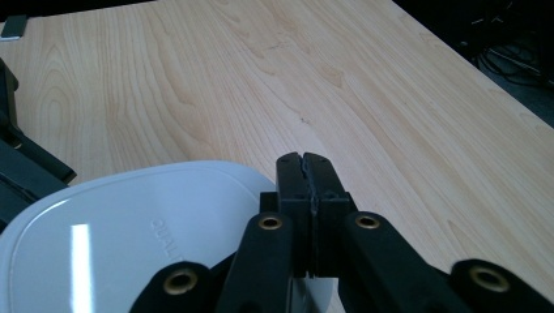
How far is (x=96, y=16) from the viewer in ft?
1.216

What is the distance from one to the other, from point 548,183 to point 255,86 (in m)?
0.298

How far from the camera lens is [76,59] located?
32.1cm

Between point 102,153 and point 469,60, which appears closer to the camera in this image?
point 102,153

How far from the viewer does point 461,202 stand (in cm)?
24.5

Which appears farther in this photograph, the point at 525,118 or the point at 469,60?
the point at 469,60

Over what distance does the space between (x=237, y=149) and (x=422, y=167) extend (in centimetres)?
17.4

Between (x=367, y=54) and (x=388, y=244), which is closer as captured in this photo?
(x=388, y=244)

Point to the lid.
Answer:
(130, 248)

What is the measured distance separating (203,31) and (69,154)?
0.215m

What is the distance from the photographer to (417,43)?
38.1cm

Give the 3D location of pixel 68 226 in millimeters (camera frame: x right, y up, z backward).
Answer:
(-58, -20, -79)

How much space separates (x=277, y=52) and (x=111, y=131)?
8.10 inches

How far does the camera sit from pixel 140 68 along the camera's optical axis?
1.044 ft

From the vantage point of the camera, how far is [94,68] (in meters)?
0.315

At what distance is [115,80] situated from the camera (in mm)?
306

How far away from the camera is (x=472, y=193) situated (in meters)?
0.251

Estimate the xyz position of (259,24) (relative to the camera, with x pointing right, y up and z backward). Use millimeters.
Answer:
(-23, 179, -383)
